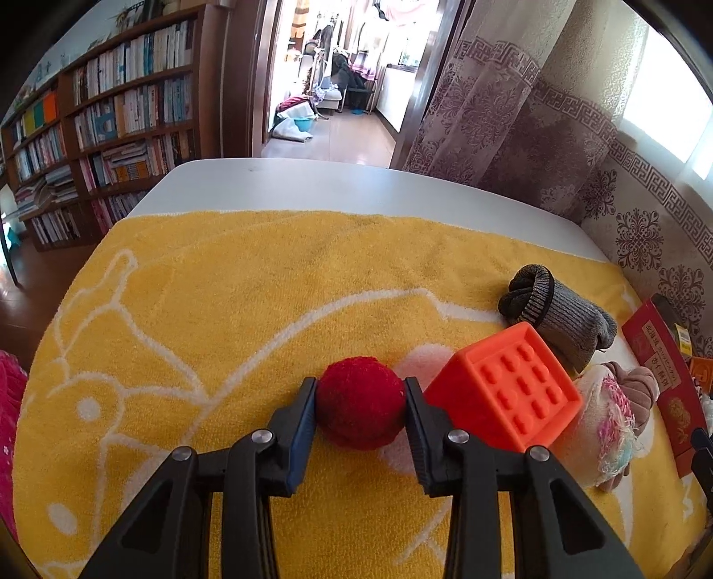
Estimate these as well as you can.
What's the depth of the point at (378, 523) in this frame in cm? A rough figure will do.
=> Maybe 9 cm.
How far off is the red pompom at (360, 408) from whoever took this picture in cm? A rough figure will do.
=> 10 cm, roughly.
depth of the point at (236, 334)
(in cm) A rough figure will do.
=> It's about 14 cm away.
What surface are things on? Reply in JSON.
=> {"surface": "yellow cloth with pale line designs"}
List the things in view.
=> Red ball, orange-red block, rolled grey fabric, yellow cloth, red box, curtain, bookshelf, gripper
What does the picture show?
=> A black gripper is at a fuzzy red ball on a yellow cloth, with an orange-red block and other small items nearby, and a bookshelf and a patterned curtain in the background.
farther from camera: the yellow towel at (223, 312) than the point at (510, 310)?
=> No.
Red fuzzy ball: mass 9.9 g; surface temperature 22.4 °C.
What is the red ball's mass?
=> 9.9 g
